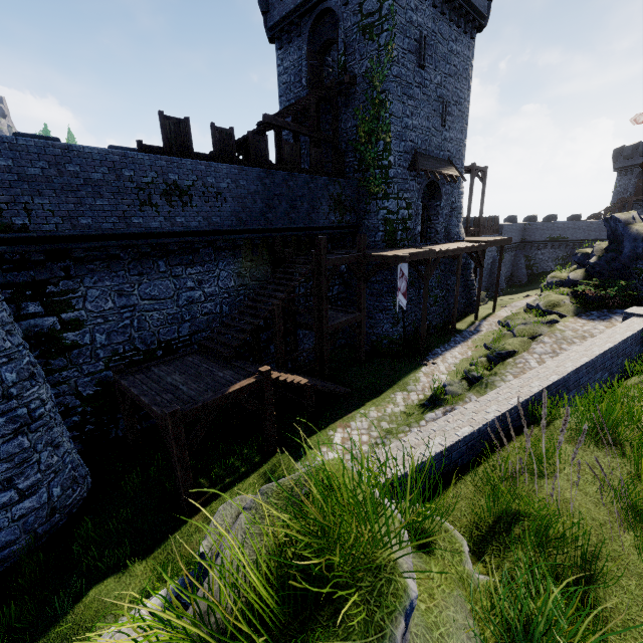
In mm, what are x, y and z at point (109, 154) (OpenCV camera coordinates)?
(-6707, -5280, 10148)

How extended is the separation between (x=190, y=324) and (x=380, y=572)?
43.1 feet

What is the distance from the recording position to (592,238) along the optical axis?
150 feet

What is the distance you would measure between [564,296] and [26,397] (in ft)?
78.7

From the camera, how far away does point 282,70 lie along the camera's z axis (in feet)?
73.4

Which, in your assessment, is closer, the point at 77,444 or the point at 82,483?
the point at 82,483

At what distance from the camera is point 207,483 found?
32.0 feet

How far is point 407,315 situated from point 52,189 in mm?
17720

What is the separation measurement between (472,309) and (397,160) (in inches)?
555

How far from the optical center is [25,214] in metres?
8.96

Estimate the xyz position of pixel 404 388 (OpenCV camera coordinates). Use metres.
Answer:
(3.88, 3.13, 15.05)

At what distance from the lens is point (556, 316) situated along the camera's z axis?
16875 mm

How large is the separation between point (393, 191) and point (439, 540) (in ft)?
61.8

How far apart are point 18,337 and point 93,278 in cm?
330

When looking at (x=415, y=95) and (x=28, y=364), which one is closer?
(x=28, y=364)

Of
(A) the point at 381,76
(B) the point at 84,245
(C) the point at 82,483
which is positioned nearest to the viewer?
(C) the point at 82,483

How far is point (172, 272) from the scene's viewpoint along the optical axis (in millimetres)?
12734

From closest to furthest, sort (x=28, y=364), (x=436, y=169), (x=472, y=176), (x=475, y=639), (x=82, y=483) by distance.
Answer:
1. (x=475, y=639)
2. (x=28, y=364)
3. (x=82, y=483)
4. (x=436, y=169)
5. (x=472, y=176)

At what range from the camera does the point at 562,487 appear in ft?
12.6

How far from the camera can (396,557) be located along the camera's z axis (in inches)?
86.1

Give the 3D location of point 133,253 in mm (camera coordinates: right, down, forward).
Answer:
(-6789, -2444, 11586)

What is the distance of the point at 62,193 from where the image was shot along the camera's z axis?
9477 millimetres

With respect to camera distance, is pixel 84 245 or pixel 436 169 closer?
pixel 84 245
